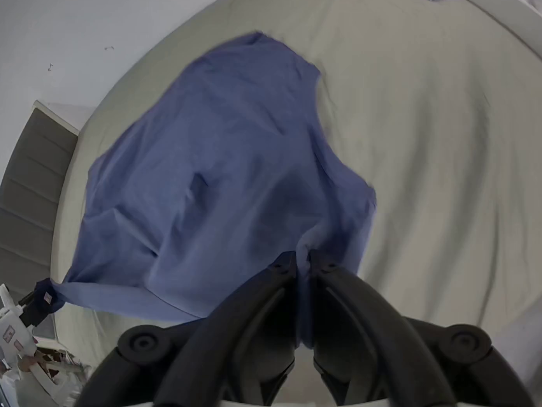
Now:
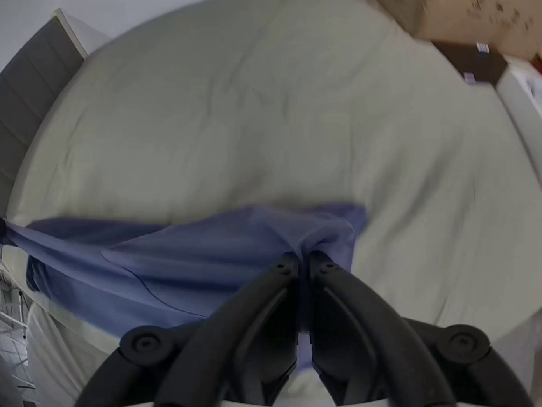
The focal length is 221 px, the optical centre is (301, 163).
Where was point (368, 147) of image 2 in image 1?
[347, 100]
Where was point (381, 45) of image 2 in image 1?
[332, 4]
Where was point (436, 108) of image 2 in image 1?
[408, 36]
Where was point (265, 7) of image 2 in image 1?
[216, 20]
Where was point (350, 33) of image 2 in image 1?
[299, 6]
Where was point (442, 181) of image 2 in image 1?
[442, 104]
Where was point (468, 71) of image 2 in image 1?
out of view
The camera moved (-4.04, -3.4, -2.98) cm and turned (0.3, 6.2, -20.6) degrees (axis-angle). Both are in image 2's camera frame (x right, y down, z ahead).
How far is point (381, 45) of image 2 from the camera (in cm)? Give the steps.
Same point in image 1: (332, 4)
Lens distortion: too large to triangulate
Depth by eye ≈ 42.2 cm
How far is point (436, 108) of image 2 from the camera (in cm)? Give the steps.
Same point in image 1: (408, 36)
Lens distortion: too large to triangulate
Depth by eye ≈ 32.1 cm
